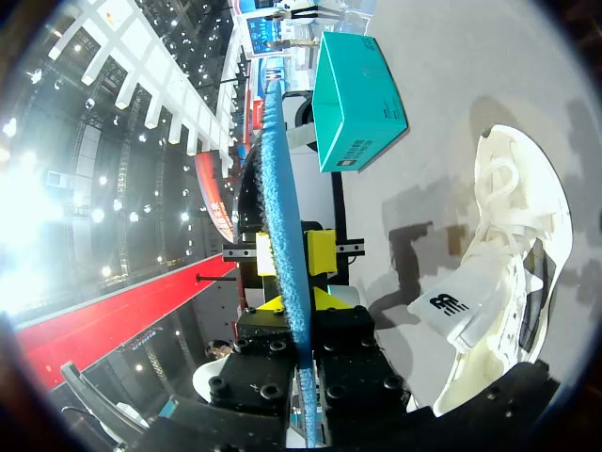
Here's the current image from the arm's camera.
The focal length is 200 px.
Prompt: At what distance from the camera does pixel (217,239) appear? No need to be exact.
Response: 253 inches.

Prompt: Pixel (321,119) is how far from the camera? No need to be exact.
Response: 27 inches.

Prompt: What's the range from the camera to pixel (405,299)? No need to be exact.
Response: 16 inches.

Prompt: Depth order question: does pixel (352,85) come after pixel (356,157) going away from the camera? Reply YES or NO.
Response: NO.

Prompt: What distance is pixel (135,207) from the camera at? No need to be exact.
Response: 162 inches.

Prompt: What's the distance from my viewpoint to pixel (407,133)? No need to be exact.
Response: 14 inches.

